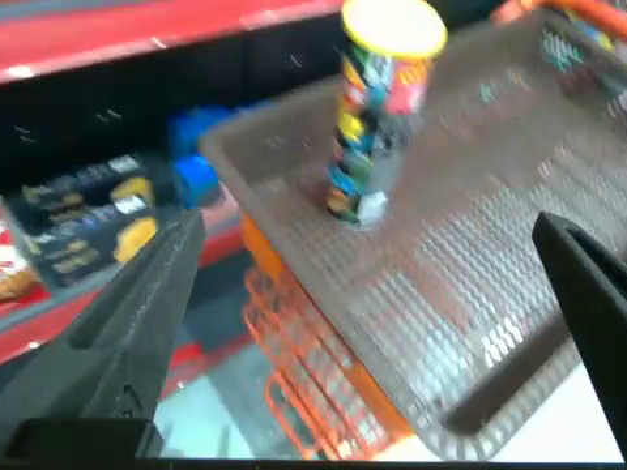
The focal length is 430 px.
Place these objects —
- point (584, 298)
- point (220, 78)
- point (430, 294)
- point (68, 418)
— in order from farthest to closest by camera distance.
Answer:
point (220, 78), point (430, 294), point (584, 298), point (68, 418)

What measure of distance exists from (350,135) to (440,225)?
0.168 m

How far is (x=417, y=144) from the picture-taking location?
52.4 cm

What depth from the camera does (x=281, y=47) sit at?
87.8 centimetres

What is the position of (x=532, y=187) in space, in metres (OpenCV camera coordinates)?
(0.268, -0.059, 0.510)

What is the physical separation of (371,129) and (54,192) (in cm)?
51.8

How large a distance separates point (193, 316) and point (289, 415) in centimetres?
33.4

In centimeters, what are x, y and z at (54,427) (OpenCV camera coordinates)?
(-3.7, 2.8, 6.4)

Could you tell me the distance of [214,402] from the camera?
1.072m

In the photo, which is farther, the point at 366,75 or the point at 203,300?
the point at 203,300

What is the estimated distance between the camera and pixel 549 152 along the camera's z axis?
21.46 inches

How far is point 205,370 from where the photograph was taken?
1.026 meters

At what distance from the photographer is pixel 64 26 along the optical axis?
0.390 meters

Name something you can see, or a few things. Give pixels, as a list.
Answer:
- basket (540, 261)

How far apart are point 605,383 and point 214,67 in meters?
0.853

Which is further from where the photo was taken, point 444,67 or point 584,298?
point 444,67

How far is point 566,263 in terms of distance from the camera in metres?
0.106

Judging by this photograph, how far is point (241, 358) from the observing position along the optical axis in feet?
3.680
